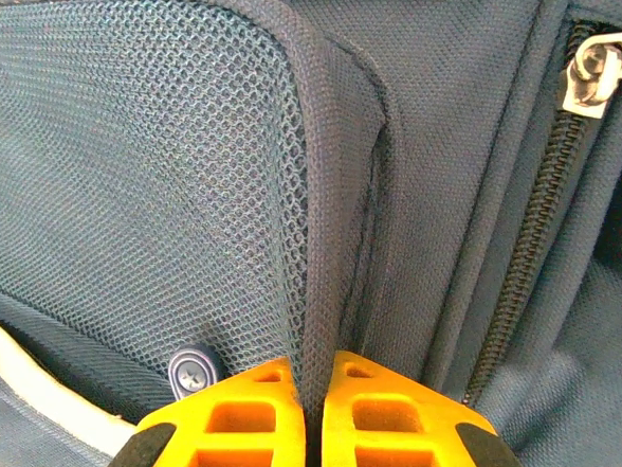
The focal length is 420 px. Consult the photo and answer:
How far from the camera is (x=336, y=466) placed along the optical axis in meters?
0.055

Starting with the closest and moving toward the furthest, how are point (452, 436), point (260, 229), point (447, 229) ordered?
1. point (452, 436)
2. point (260, 229)
3. point (447, 229)

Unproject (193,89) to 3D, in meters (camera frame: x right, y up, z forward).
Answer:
(-0.024, 0.029, 0.083)

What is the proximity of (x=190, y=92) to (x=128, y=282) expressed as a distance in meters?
0.058

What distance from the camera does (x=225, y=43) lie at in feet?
0.252

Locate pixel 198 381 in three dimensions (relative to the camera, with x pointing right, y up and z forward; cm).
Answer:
(-2.8, -3.6, 10.3)

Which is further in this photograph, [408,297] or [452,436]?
[408,297]

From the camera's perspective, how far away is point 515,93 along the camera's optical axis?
10.2 centimetres

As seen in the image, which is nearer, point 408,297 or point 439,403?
point 439,403

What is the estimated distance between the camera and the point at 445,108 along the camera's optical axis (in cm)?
10.4

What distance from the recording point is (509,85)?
0.335 feet

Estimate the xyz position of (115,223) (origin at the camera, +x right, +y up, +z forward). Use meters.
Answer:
(-0.052, 0.003, 0.110)

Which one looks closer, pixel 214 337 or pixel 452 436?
pixel 452 436

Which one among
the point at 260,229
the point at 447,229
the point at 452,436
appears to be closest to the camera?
the point at 452,436

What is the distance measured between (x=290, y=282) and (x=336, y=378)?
0.021 m

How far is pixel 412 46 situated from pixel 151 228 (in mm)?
80

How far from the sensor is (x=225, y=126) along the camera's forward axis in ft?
0.273

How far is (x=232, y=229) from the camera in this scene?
0.297 feet

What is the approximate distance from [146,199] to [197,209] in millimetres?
17

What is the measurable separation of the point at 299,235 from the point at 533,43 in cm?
7.7

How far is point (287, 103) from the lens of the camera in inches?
2.84

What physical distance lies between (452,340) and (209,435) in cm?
7.6

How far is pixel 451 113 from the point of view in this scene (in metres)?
0.104
